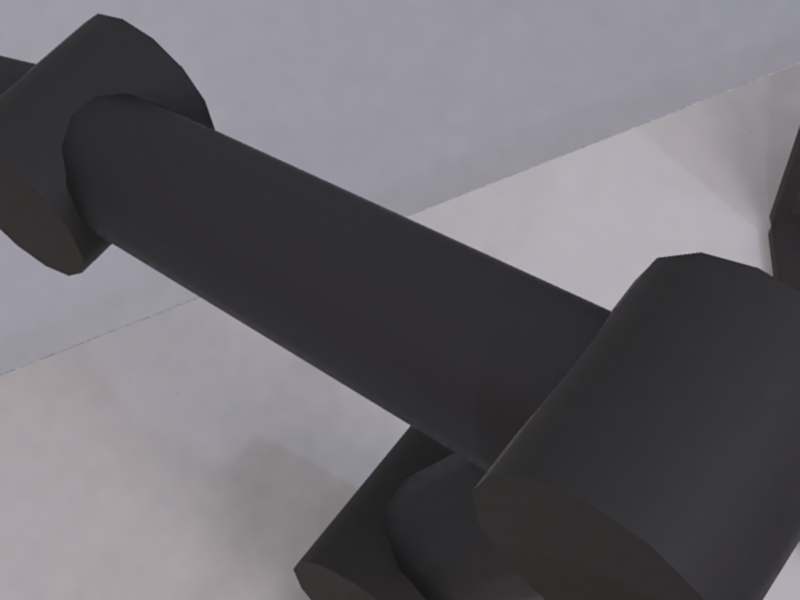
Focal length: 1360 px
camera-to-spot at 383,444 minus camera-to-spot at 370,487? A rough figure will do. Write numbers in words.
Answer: sixteen centimetres
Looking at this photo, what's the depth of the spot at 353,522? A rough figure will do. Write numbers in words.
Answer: fifty-nine centimetres
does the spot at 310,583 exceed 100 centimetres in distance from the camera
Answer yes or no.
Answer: no
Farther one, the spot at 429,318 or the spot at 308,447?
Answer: the spot at 308,447
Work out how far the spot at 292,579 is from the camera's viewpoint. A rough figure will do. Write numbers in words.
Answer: seventy-two centimetres
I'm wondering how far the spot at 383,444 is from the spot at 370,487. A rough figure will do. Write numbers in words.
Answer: sixteen centimetres
